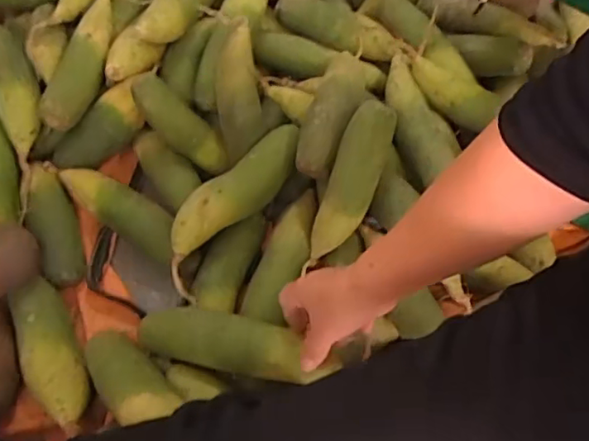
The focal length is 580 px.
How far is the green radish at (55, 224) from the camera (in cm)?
70.3
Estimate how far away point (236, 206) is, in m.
0.653
